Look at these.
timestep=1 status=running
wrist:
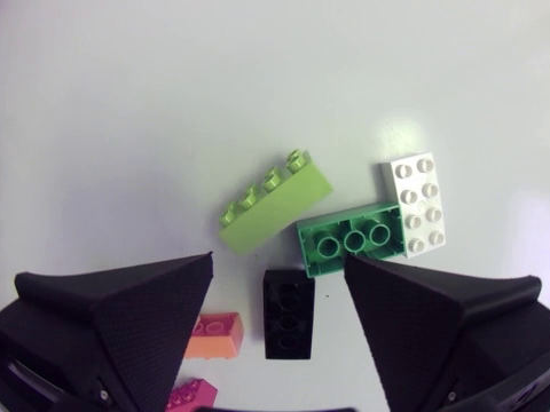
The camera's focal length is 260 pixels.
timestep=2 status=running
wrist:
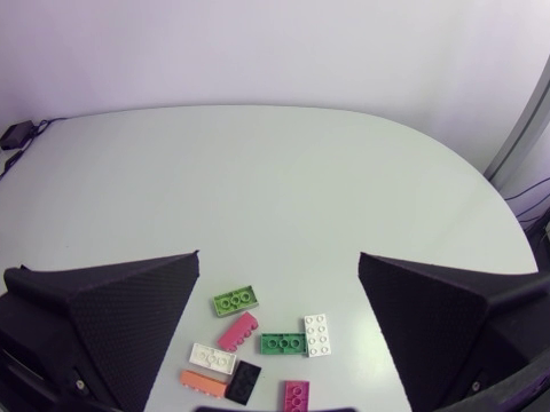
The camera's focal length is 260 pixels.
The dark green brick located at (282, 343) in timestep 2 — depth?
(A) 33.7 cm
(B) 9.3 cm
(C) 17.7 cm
A
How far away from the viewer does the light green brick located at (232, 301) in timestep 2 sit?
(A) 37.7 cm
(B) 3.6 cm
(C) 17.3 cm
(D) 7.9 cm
A
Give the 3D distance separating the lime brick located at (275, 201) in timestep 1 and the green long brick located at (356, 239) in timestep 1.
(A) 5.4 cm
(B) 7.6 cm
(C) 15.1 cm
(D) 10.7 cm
A
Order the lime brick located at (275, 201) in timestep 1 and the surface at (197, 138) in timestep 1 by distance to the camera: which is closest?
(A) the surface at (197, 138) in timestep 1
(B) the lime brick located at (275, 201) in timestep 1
B
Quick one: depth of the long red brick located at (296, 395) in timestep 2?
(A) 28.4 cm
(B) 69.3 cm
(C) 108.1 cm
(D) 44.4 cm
A
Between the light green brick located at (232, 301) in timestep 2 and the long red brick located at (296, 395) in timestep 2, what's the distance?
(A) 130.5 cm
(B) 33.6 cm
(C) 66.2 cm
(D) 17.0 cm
D
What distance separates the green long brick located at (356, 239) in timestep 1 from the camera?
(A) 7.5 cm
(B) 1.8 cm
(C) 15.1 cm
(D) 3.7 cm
C
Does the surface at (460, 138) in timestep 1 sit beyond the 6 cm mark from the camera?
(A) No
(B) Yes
B
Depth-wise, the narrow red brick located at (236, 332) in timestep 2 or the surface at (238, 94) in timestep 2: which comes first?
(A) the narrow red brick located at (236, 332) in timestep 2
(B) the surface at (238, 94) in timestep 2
A
